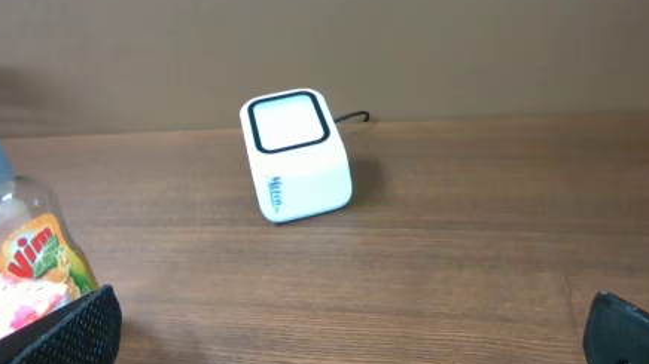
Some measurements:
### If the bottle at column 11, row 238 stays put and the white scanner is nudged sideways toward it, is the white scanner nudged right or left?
left

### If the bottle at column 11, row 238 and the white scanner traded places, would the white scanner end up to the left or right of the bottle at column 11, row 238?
left

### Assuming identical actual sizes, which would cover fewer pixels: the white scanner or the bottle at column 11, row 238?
the white scanner

